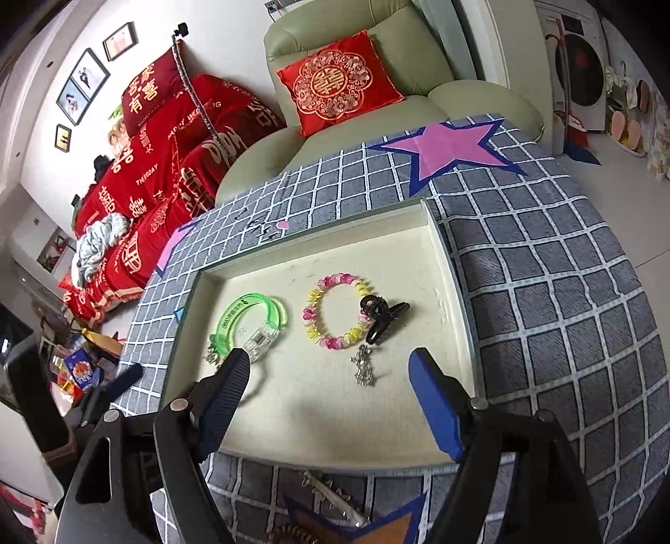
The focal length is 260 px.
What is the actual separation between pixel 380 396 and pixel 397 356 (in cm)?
3.2

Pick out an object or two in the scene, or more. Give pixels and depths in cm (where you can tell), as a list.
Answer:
- pendant (365,368): 18.6 cm
- bead bracelet (337,312)
- clip (379,316): 19.0 cm

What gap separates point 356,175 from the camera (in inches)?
13.40

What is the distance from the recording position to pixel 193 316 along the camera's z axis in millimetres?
290

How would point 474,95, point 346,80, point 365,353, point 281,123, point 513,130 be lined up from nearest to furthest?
point 365,353 → point 513,130 → point 474,95 → point 346,80 → point 281,123

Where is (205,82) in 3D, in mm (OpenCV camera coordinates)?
(-719, -1198, 1027)

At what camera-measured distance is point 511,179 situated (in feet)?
0.737

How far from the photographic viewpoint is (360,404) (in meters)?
0.173

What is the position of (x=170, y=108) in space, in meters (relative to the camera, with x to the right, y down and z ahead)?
(-0.974, -1.095, 1.079)

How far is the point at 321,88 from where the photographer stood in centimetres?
74.0

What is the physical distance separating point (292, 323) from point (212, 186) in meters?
0.852

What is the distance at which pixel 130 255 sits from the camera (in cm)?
120.5

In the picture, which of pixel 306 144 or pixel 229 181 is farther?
pixel 306 144

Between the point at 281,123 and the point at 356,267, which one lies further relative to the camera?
the point at 281,123

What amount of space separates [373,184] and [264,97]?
151.0 cm

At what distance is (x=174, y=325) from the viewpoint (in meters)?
0.335

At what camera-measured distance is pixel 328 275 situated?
0.254 meters

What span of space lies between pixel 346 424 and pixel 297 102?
1037mm
